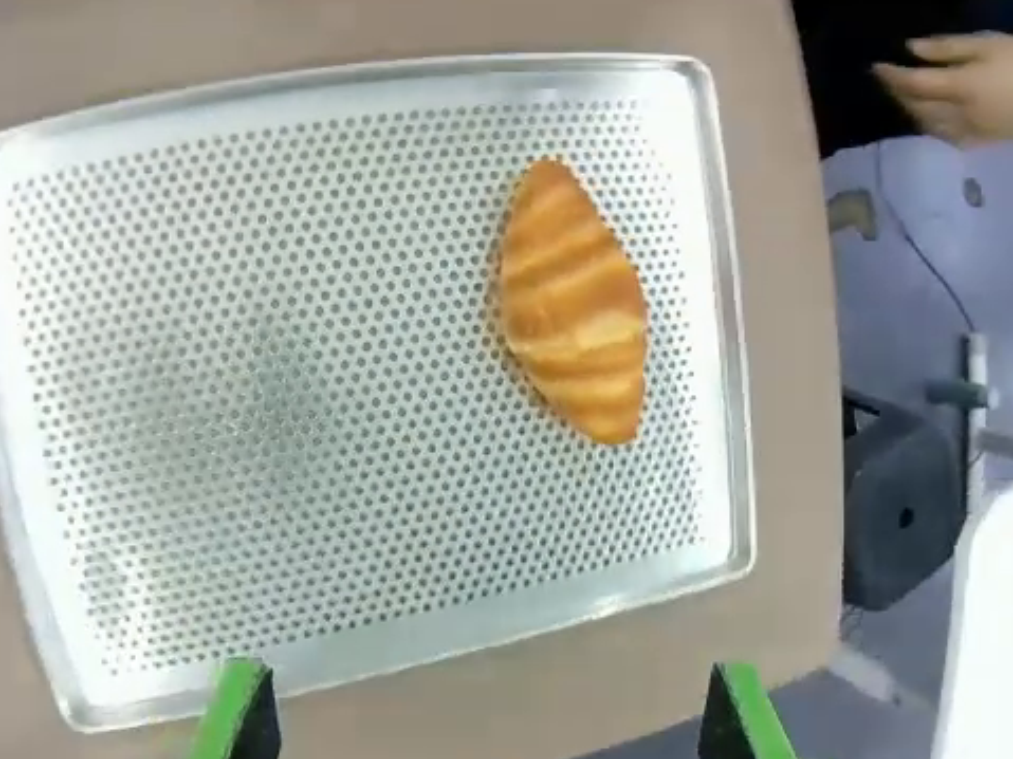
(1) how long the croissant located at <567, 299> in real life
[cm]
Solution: 14.1
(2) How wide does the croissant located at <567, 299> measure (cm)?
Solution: 7.4
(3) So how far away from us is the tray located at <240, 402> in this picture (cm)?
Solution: 35.7
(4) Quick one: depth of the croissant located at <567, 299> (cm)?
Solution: 34.8
